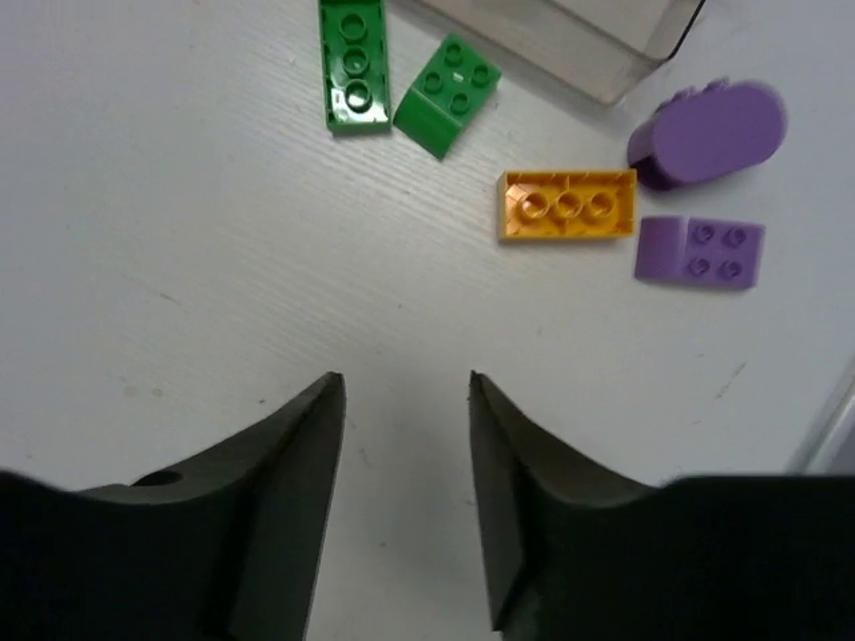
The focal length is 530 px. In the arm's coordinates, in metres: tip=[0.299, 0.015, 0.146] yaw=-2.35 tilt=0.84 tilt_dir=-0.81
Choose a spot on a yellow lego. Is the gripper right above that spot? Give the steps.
Yellow lego: pixel (544, 206)
Spot straight below the gripper: (408, 346)
Offset right in the image ≈ 0.067 m
Offset up in the image ≈ 0.072 m
Image right, in the arm's axes = (cos(yaw), sin(yaw)) = (cos(-2.35), sin(-2.35)) = (-0.703, -0.711)
Image up, in the arm's axes = (-sin(yaw), cos(yaw)) = (0.711, -0.703)
Move = offset right × image right + offset up × image up = 0.067 × (-0.703, -0.711) + 0.072 × (0.711, -0.703) = (0.004, -0.098) m
New position = tip + move = (0.299, 0.015) + (0.004, -0.098) = (0.303, -0.083) m
Length of the move = √(0.004² + (-0.098)²) = 0.098 m
Lined up (within 0.02 m)? 0.098 ≥ 0.02, so no
